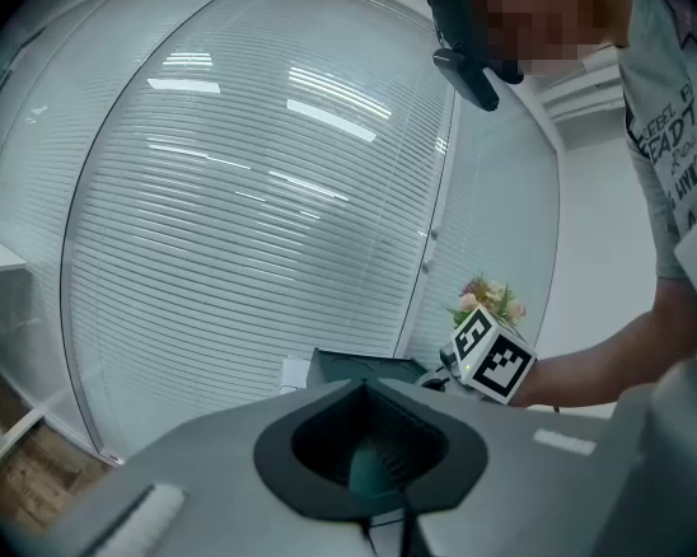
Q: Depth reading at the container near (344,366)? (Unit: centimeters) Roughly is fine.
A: 33
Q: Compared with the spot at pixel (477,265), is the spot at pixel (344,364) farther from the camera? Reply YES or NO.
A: NO
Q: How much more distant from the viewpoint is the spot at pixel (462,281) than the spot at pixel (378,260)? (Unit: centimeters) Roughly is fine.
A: 9
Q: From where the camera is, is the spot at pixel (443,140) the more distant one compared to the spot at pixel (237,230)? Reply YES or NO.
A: YES
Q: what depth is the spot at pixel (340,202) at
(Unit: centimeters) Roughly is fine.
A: 49
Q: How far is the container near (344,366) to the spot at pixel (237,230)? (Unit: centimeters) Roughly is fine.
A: 39
